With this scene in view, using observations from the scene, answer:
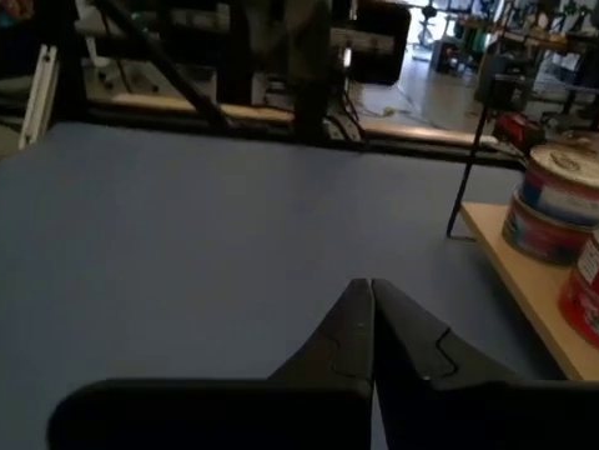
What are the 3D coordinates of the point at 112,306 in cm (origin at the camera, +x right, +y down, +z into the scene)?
(-14.4, 6.3, 32.6)

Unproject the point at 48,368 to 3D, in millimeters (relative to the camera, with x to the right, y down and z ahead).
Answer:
(-162, 92, 273)

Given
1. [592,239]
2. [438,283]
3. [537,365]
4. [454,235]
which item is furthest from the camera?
[454,235]

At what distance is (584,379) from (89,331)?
33.8 cm

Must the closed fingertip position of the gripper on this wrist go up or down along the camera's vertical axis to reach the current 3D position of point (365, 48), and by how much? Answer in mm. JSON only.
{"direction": "up", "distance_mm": 153}

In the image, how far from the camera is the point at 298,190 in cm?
53.1

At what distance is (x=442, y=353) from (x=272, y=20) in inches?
10.73

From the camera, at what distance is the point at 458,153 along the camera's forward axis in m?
0.676

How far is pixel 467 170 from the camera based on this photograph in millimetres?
433

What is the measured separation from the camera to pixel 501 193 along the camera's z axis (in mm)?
583

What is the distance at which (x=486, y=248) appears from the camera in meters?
0.380

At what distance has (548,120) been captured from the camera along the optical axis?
3362 millimetres

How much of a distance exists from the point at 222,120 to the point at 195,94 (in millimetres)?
55

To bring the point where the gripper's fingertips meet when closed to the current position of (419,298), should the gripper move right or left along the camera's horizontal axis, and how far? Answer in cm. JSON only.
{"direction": "right", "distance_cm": 9.2}

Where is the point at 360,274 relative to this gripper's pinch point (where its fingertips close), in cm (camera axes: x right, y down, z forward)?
(4.0, 2.8, 28.3)

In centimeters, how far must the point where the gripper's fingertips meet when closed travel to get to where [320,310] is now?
24.0

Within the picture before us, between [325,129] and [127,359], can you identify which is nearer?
[127,359]

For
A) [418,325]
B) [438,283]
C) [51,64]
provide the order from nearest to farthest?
[418,325]
[438,283]
[51,64]

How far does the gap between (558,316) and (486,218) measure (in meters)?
0.147

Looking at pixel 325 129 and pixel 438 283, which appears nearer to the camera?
pixel 438 283

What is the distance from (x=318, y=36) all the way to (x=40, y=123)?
453 mm

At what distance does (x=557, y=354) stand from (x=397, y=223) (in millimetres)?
241

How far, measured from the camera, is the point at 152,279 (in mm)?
358

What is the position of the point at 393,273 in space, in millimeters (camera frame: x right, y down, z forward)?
(93, 47, 398)

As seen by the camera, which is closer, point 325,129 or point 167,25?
point 167,25

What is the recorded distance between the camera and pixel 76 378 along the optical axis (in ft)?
0.882

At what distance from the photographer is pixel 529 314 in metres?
0.303
